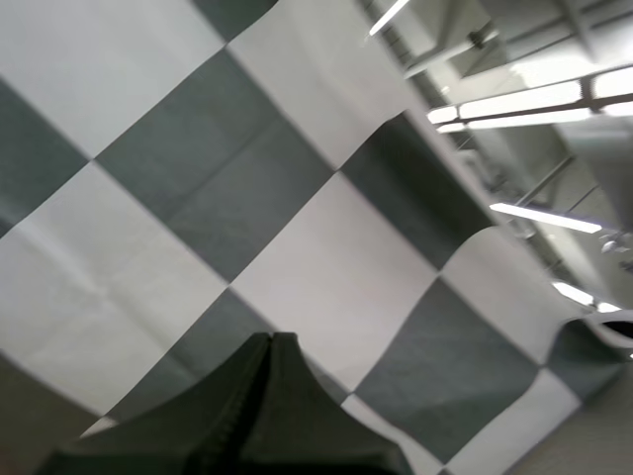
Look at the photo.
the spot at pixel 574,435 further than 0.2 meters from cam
yes
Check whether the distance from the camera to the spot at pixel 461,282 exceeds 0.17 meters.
yes
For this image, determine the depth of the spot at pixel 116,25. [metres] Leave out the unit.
0.316
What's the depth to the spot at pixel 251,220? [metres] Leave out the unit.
0.363
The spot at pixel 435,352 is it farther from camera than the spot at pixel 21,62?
yes
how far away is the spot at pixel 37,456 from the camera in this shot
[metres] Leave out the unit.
0.338
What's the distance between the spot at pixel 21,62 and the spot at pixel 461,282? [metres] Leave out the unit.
0.451
